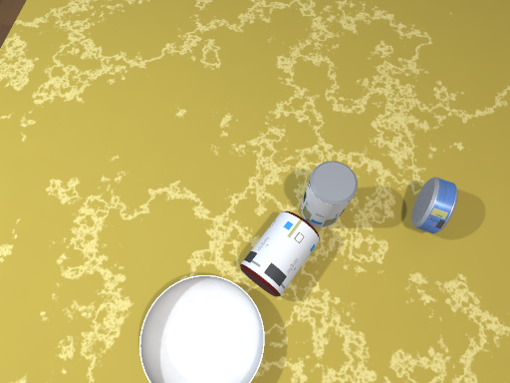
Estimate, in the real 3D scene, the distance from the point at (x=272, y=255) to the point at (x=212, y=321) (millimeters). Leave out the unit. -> 139
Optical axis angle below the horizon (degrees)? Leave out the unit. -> 68
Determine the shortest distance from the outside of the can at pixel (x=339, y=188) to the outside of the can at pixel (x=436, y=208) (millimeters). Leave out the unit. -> 112
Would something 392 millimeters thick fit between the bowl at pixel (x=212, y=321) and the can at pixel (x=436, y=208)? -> no
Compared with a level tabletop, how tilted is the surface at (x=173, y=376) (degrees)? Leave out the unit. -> 32
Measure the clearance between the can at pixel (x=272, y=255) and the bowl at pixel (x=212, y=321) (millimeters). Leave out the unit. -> 22
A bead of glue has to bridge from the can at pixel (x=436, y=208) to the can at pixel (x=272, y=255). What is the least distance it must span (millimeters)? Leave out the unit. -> 154
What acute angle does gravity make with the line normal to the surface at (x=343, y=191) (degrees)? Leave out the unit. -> 0
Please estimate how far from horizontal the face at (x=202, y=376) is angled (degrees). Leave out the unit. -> 1
